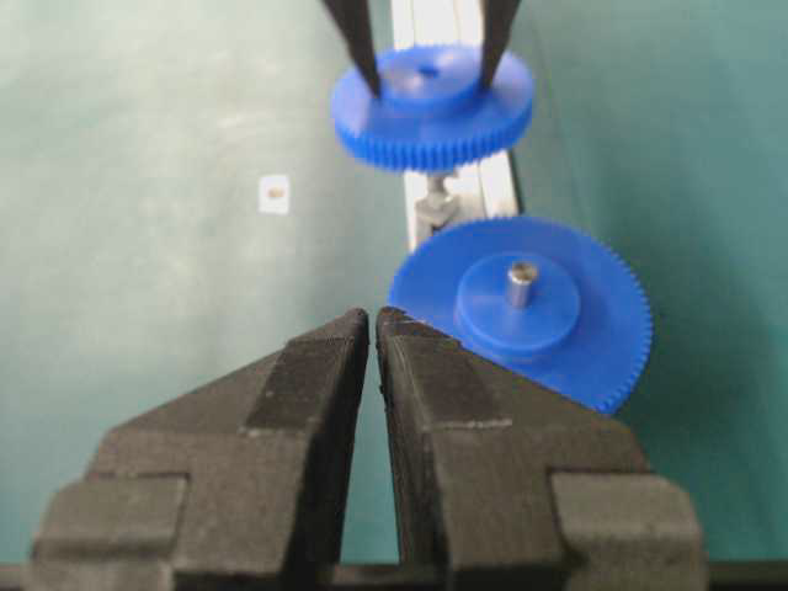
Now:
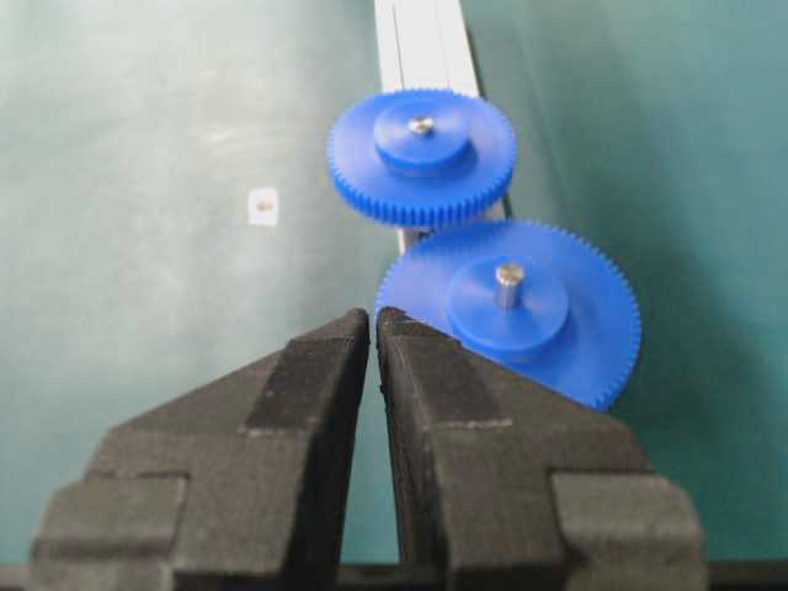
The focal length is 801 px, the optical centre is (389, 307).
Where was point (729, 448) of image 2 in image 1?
[736, 452]
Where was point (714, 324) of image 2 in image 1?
[725, 325]
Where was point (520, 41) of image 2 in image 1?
[536, 30]
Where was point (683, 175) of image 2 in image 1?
[698, 172]
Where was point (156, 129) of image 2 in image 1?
[167, 112]
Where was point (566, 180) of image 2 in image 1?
[580, 174]
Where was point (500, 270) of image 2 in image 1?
[513, 268]
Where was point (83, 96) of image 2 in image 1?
[93, 76]
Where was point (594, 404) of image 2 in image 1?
[602, 405]
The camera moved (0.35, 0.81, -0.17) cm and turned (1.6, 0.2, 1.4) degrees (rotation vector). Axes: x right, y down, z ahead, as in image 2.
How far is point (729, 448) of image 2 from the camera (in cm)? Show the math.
Same point in image 1: (736, 452)
Lens distortion: small
With the camera's turn undone = (736, 452) rotated by (-1.6, -0.2, -1.4) degrees = (738, 466)
Parallax in y = 466 - 448 = 18 px
Pixels from centre = 466 - 307 = 159 px
Depth = (focal length * move down - pixels from centre * move ahead) / parallax = (801 * 0.81 - 159 * (-0.17)) / 18 = (648.81 - (-27.03)) / 18 = 675.84 / 18 = 37.5 cm
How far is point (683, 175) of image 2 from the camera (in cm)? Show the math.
Same point in image 1: (698, 172)
Lens distortion: small
With the camera's turn undone = (698, 172) rotated by (-1.6, -0.2, -1.4) degrees = (690, 188)
Parallax in y = 188 - 175 = 13 px
Pixels from centre = 188 - 307 = -119 px
Depth = (focal length * move down - pixels from centre * move ahead) / parallax = (801 * 0.81 - (-119) * (-0.17)) / 13 = (648.81 - 20.23) / 13 = 628.58 / 13 = 48.4 cm
